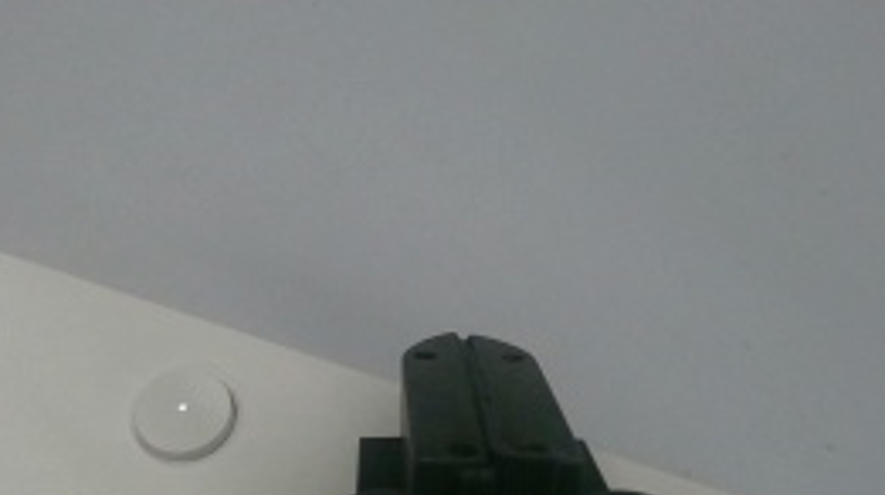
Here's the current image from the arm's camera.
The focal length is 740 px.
Question: Any idea how wide the round switch button located at (181, 415) is?
Answer: Looks like 1.5 centimeters.

Question: The round switch button located at (181, 415) is how far from the camera?
Answer: Somewhere near 10.9 centimeters.

